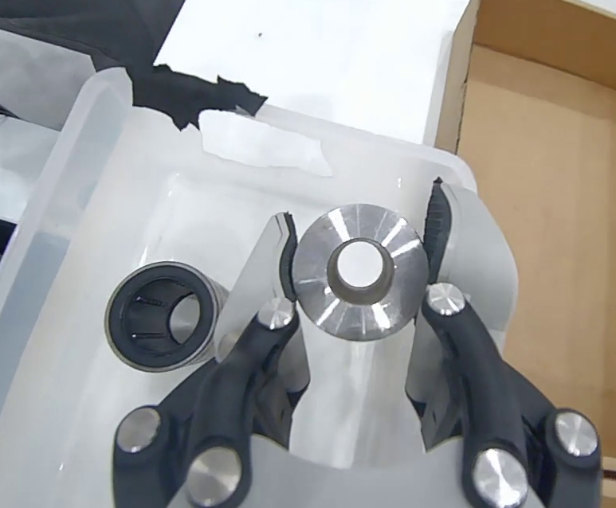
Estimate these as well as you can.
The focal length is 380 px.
The black-lined bearing located at (157,321) further away than the steel sleeve located at (359,283)?
(A) No
(B) Yes

B

Point (55,448) further away than point (22,87)?
(A) No
(B) Yes

A

Point (581,109) further away than point (551,384)?
(A) Yes
(B) No

A

